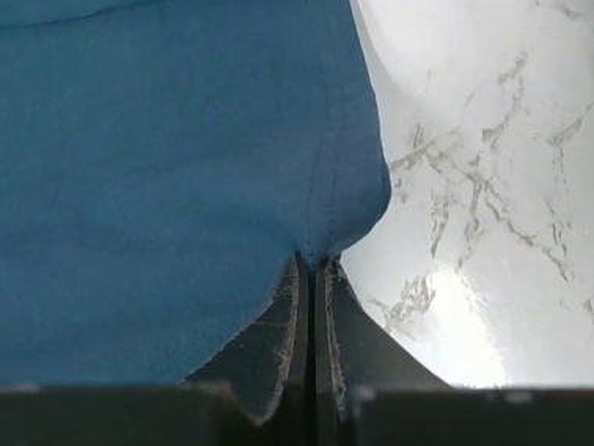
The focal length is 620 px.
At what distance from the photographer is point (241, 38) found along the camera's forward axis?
0.261m

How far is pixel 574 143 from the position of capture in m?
0.242

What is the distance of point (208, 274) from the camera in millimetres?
253

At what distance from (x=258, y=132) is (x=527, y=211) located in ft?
0.374

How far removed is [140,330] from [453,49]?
0.174m

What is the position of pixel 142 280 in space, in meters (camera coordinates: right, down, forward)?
(-0.064, 0.023, 0.257)

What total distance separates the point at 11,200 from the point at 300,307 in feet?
0.665

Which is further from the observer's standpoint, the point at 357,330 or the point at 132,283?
the point at 132,283

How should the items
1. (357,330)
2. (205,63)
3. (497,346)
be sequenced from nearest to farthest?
(357,330), (497,346), (205,63)

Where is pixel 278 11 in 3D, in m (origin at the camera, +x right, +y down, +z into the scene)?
(-0.008, -0.091, 0.259)

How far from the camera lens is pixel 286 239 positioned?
24.8 cm

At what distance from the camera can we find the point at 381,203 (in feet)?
0.805

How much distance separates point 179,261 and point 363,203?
0.259 ft

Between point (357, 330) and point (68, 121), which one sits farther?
point (68, 121)

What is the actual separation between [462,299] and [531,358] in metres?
0.035

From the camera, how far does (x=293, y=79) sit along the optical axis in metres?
0.255

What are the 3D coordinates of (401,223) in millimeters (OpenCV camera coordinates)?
(43, 0, 249)

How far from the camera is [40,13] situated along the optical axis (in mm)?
269

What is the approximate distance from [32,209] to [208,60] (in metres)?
0.099

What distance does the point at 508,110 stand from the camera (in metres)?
0.246

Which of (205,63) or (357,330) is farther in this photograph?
(205,63)

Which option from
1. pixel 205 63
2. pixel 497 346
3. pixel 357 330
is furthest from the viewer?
pixel 205 63

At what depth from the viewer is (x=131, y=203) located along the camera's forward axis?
0.261m
